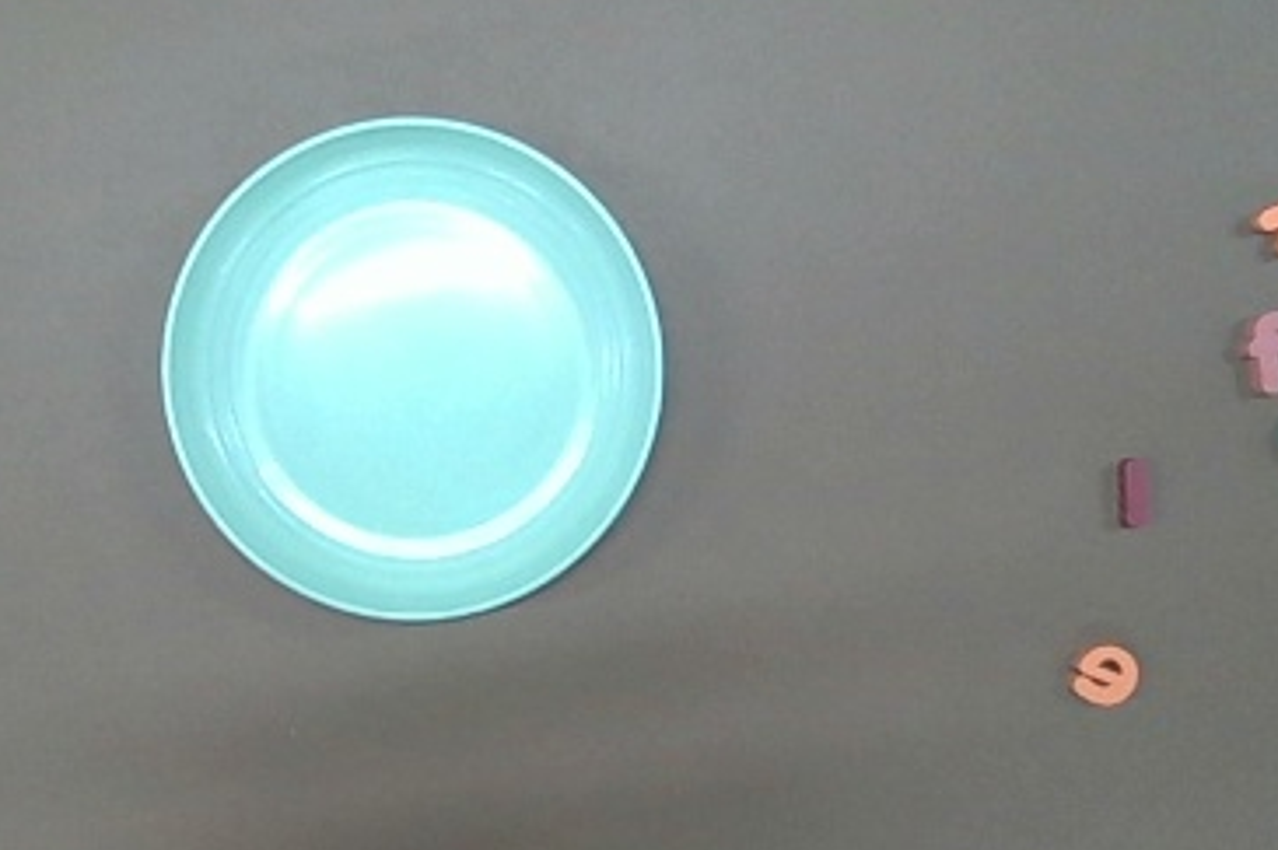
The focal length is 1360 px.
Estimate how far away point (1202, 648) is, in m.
0.566
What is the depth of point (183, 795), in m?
0.581
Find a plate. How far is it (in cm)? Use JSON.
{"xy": [411, 323], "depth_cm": 55.2}
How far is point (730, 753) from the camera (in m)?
0.575
